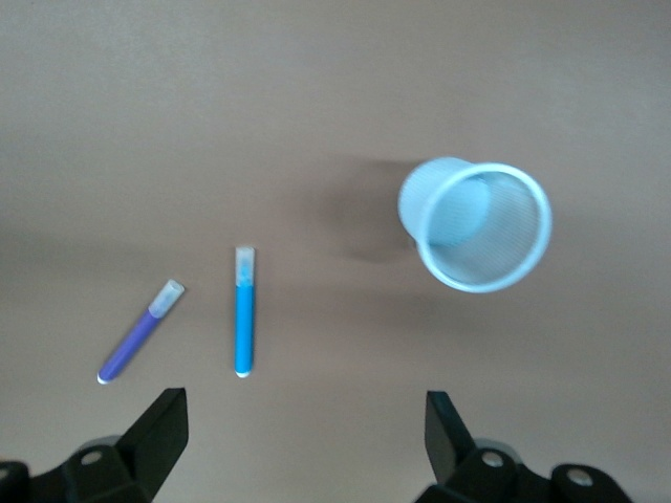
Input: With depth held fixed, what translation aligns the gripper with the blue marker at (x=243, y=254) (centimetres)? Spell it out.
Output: Left seven centimetres and up three centimetres
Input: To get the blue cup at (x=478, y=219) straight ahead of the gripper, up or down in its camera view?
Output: Up
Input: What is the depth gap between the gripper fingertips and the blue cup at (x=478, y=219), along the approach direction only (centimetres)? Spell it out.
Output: Twenty-one centimetres
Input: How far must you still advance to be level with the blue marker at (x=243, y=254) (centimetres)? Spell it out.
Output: Twenty-one centimetres
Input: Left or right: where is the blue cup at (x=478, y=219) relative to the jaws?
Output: Right
